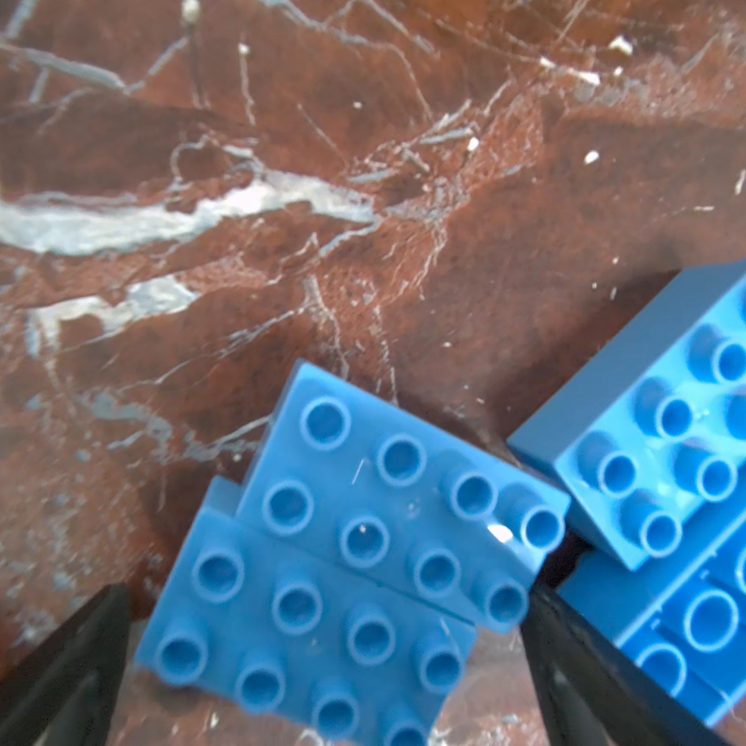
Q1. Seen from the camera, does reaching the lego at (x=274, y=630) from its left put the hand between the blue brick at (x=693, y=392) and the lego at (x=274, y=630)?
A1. no

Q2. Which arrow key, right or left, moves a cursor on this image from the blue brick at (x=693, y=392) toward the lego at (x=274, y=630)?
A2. left

